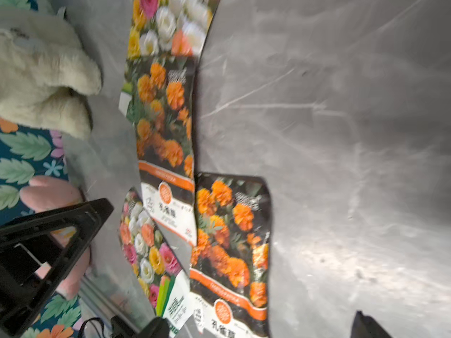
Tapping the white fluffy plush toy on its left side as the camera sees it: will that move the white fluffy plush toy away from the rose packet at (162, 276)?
No.
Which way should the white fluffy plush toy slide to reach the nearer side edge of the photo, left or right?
Left.
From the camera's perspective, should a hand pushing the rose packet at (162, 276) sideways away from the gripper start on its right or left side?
Right.
